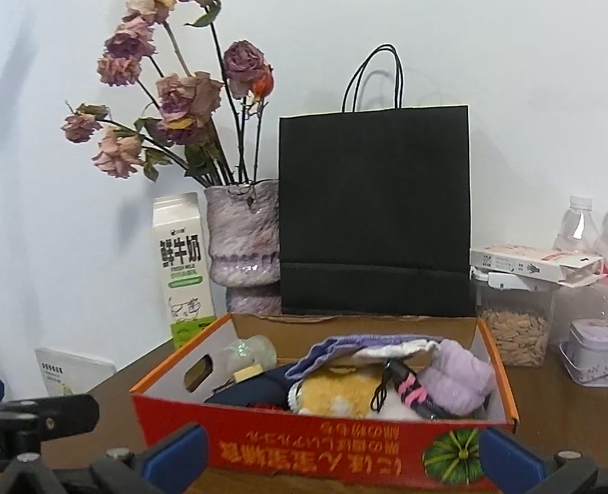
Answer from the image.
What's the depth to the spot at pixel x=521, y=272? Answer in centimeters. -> ~43.2 cm.
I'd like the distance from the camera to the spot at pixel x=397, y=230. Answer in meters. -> ~0.497 m.
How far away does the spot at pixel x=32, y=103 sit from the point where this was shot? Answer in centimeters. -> ~92.4 cm.
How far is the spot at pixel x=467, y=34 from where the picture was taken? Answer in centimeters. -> ~51.8 cm.
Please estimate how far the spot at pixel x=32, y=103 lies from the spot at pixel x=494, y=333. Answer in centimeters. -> ~120.7 cm.
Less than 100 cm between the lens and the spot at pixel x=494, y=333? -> Yep.
